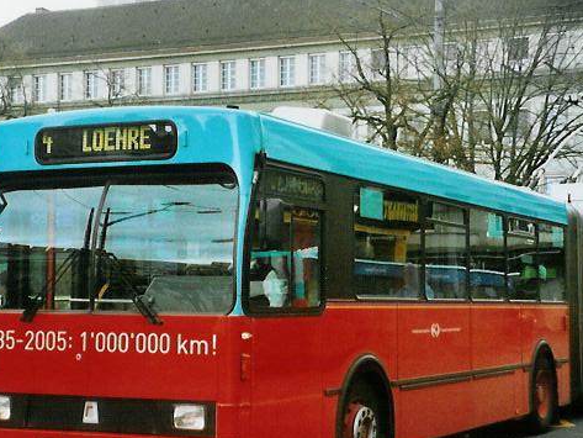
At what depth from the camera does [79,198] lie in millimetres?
9152

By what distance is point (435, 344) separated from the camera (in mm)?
11835

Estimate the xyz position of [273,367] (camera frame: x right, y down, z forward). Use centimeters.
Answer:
(-13, 106, 887)

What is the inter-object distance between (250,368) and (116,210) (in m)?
1.52

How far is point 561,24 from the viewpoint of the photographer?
32070mm

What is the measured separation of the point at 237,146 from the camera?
8824 mm

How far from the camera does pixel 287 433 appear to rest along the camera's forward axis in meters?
9.02

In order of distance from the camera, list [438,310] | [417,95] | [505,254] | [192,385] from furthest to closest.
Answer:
1. [417,95]
2. [505,254]
3. [438,310]
4. [192,385]

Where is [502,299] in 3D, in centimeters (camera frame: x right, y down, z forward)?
(236, 90, 1388)

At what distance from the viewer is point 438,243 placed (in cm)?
1205

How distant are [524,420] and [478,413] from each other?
2.36 m

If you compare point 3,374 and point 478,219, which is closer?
point 3,374

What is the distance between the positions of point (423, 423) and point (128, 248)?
3970 millimetres

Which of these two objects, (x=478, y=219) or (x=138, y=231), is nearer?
(x=138, y=231)

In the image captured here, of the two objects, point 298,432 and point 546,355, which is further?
point 546,355

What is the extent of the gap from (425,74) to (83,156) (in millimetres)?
27056

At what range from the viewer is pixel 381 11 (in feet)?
101

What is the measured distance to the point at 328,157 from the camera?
10.0 meters

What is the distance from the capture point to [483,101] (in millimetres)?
31603

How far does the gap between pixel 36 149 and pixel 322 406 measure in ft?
9.63

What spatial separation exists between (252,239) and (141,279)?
85 cm

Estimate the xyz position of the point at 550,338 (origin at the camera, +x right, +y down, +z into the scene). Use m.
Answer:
(3.26, 1.51, 15.62)

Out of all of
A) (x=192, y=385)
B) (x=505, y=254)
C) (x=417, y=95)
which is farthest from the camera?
(x=417, y=95)
